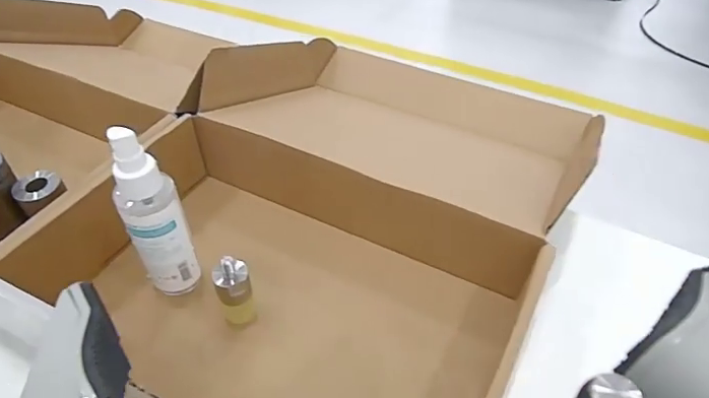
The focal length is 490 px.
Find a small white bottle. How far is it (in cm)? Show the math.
Pixel: (147, 202)
Endpoints: (122, 218), (179, 199)
Size in the image = sqrt((179 - 122)**2 + (218 - 199)**2) = 60 px
Actual size ~ 3.8 cm
Distance from the camera = focal length * actual size / size in the image = 490 * 3.8 / 60 = 31.0 cm
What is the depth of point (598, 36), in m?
1.949
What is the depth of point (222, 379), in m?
0.329
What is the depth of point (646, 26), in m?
2.018
